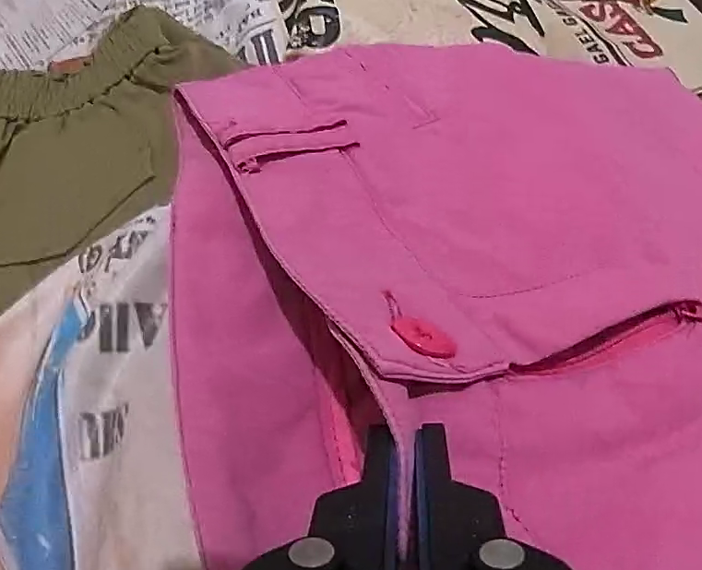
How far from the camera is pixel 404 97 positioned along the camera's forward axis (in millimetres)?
228

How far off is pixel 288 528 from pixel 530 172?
0.16 m

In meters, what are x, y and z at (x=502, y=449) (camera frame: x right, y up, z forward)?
(0.039, -0.043, 0.139)

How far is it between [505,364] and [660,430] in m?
0.06

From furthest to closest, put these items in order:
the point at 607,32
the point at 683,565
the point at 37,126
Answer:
1. the point at 607,32
2. the point at 37,126
3. the point at 683,565

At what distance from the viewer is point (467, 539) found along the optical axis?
0.08 m

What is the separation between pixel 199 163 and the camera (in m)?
0.20

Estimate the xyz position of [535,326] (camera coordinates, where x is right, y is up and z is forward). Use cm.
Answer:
(5.5, -1.2, 16.3)

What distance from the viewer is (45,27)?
1.224 feet

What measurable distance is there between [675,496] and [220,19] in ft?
1.24

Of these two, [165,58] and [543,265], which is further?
[165,58]

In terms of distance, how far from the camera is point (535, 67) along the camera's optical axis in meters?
0.27

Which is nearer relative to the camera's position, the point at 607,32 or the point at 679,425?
the point at 679,425

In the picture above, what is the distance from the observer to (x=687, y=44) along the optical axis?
0.36m

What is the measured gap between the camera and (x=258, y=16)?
326 millimetres

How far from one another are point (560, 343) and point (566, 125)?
12.9 cm

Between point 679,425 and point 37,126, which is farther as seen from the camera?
point 37,126

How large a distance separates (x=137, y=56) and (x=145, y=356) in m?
0.24

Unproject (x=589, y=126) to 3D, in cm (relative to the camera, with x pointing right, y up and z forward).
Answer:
(11.4, 7.7, 24.8)

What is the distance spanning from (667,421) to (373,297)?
0.10 m

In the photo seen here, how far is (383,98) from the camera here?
22.5 centimetres

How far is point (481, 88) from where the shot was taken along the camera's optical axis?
245mm

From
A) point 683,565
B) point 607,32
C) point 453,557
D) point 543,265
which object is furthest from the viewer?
point 607,32
